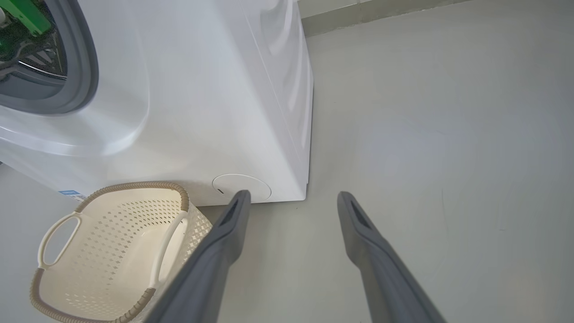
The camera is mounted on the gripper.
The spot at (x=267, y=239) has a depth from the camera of 40.5 centimetres.
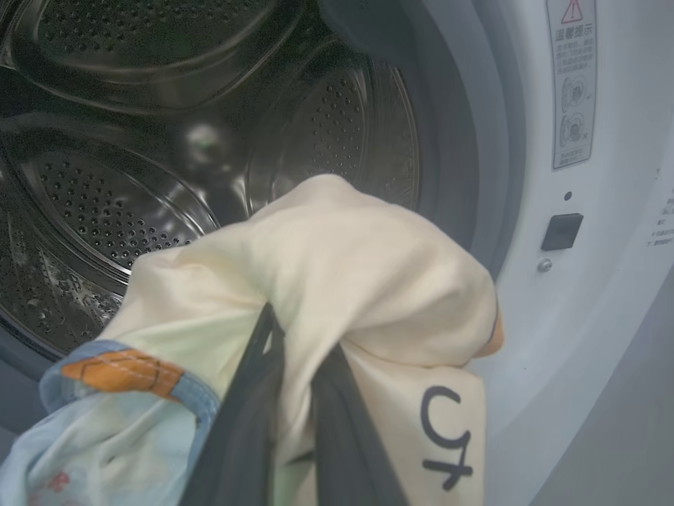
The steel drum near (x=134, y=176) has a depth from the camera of 41.2 centimetres.
